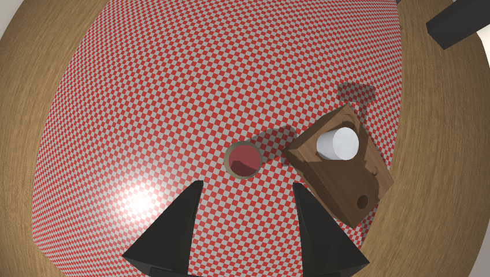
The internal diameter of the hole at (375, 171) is 1.3 centimeters.
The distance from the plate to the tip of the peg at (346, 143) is 3.9 centimeters.
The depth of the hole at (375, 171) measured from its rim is 0.5 centimeters.
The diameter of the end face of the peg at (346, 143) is 3.3 centimeters.
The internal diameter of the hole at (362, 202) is 1.9 centimeters.
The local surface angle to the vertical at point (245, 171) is 90°.
